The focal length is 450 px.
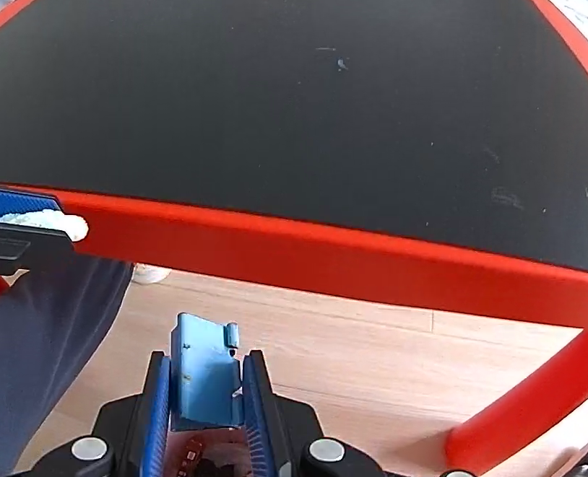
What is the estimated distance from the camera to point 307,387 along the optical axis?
2.120ft

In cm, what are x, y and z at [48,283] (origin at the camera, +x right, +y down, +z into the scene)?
(-26.4, 4.9, 42.7)

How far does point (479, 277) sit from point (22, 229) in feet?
0.674

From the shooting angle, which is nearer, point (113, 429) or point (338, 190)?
point (113, 429)

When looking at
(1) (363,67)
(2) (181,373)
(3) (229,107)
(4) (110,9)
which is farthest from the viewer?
(4) (110,9)

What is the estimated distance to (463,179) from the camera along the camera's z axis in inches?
9.45

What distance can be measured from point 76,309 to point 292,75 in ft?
1.113

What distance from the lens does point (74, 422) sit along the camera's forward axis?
57.7 cm

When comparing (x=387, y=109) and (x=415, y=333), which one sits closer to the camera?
(x=387, y=109)

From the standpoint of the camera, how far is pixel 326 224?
0.707ft

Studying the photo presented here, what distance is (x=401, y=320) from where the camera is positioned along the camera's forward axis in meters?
0.723

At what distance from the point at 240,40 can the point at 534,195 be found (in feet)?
0.811

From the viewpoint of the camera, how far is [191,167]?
0.238 metres

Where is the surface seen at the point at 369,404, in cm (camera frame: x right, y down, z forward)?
(12.1, 24.5, 63.1)

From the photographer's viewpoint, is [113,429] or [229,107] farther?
[229,107]

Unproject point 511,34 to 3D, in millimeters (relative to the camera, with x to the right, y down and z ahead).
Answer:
(232, -205, 383)

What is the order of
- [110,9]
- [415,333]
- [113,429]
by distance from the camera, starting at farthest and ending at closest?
1. [415,333]
2. [110,9]
3. [113,429]

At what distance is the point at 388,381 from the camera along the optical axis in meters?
0.657

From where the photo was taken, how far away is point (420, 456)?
582 millimetres

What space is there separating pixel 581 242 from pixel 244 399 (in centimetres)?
21.1

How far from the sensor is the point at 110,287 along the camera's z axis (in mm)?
531

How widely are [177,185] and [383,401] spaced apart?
528 mm

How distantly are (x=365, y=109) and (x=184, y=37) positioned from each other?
17.1cm
